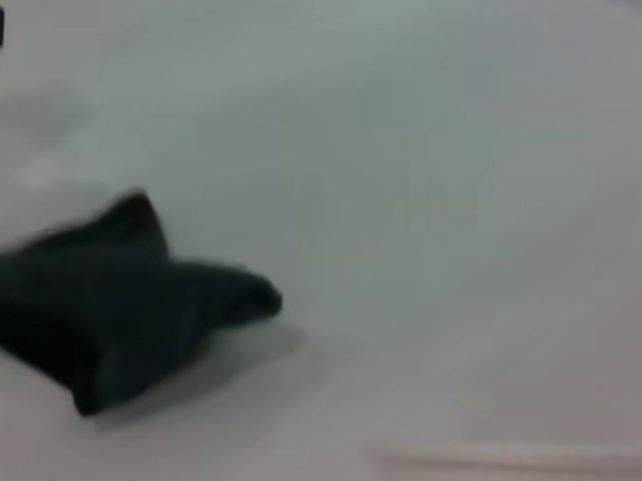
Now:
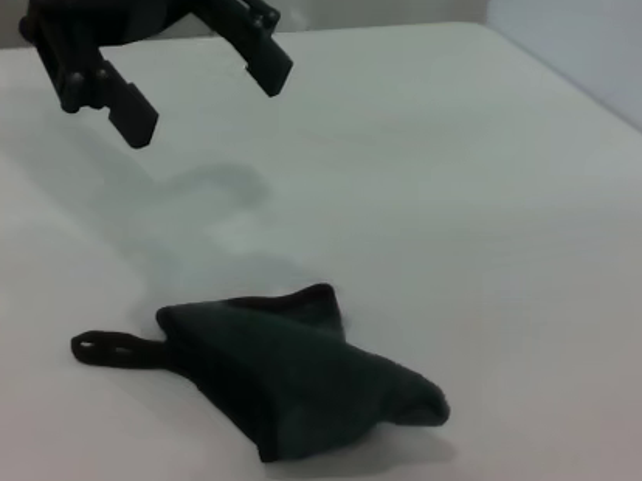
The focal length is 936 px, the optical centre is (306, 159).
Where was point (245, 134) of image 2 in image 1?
[35, 52]
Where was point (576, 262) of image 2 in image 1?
[409, 100]
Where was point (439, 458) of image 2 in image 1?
[284, 350]
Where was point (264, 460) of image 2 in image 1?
[85, 411]
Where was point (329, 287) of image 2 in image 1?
[143, 197]
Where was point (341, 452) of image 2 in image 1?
[177, 375]
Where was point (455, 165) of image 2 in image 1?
[271, 29]
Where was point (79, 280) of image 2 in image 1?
out of view
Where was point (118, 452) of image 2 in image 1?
out of view
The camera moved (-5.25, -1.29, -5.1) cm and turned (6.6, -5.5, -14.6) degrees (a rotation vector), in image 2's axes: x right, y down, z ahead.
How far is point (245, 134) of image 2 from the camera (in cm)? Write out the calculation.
Same point in image 1: (35, 52)
Lens distortion: small
With the camera's turn undone = (35, 52) rotated by (-6.6, 5.5, 14.6) degrees = (152, 109)
Shift in x = 152 - 245 = -93 px
Pixels from centre = 152 - 306 = -154 px
Depth = (focal length · move right - pixels from centre · move ahead) / shift = (936 · (-5.25) - (-154) · (-5.1)) / (-93) = (-4914 - 785.4) / (-93) = -5699.4 / (-93) = 61.3 cm
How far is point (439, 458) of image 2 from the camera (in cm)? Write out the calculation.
Same point in image 1: (284, 350)
Lens distortion: small
With the camera's turn undone = (284, 350) rotated by (-6.6, 5.5, 14.6) degrees = (311, 464)
Shift in x = 311 - 439 = -128 px
Pixels from centre = 311 - 306 = 5 px
Depth = (focal length · move right - pixels from centre · move ahead) / shift = (936 · (-5.25) - 5 · (-5.1)) / (-128) = (-4914 - (-25.5)) / (-128) = -4888.5 / (-128) = 38.2 cm
